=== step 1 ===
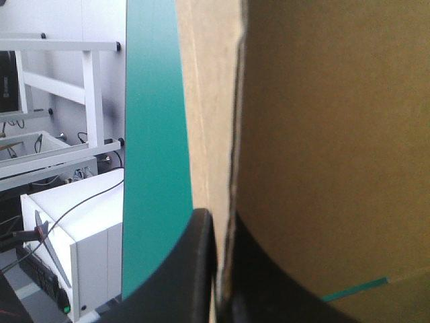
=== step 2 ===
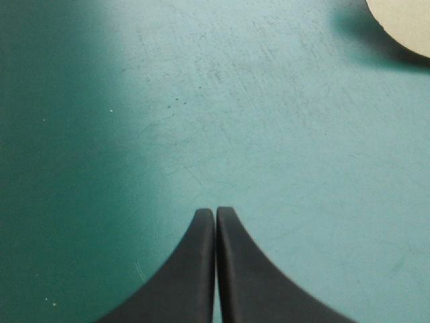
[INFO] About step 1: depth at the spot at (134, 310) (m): 0.06
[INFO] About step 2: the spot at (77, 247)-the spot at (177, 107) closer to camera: spot at (77, 247)
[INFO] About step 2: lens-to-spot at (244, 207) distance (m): 0.27
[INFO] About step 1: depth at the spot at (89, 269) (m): 1.43
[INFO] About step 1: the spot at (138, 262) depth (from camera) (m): 0.48
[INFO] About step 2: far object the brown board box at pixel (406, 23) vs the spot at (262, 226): brown board box at pixel (406, 23)
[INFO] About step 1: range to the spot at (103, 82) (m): 2.00
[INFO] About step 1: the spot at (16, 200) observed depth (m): 2.11
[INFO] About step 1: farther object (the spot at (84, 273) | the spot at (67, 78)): spot at (67, 78)
